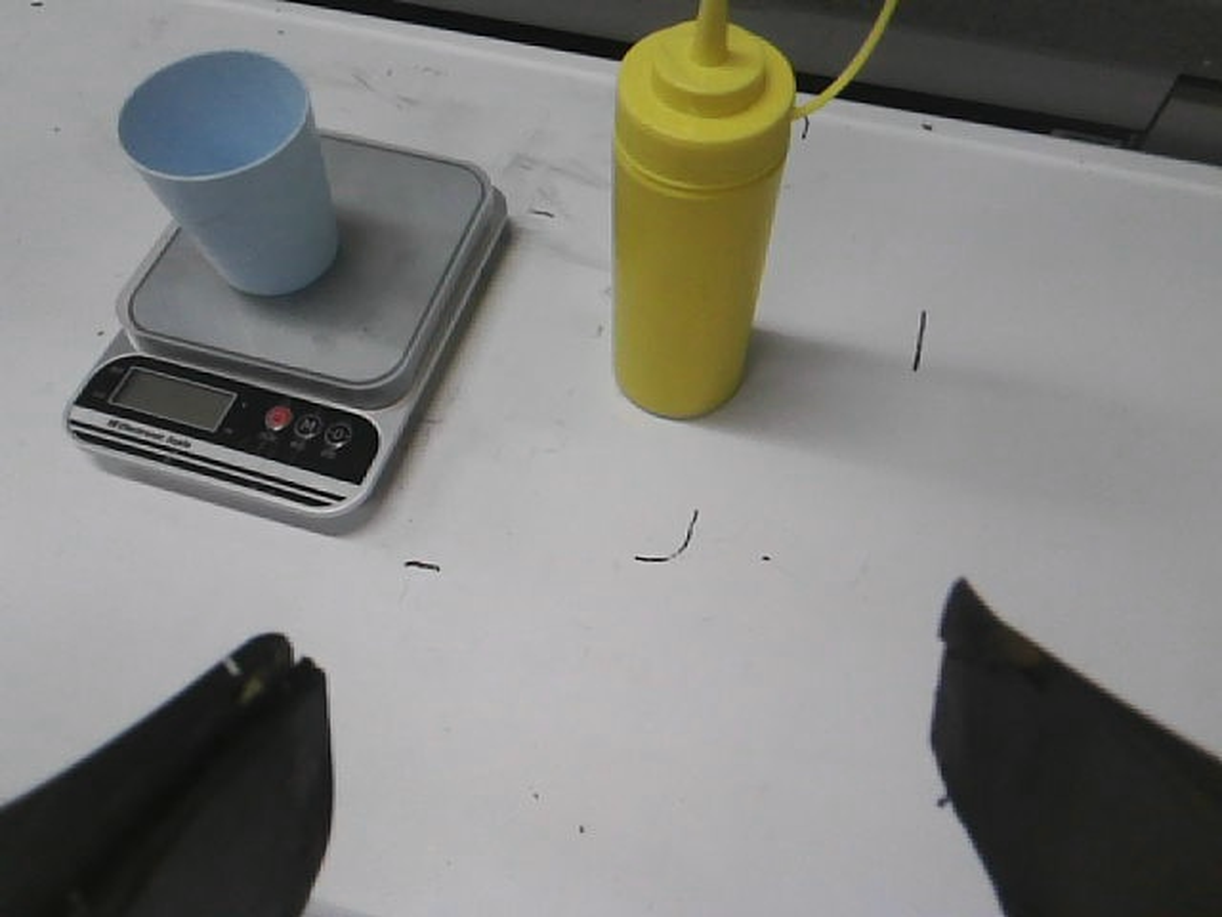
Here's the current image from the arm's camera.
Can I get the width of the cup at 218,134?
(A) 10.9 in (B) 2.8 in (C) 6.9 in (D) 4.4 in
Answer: B
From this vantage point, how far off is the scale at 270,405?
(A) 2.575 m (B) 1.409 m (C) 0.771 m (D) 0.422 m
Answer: D
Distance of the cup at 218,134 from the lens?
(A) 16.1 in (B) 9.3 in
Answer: A
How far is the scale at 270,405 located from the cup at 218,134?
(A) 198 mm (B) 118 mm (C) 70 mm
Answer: B
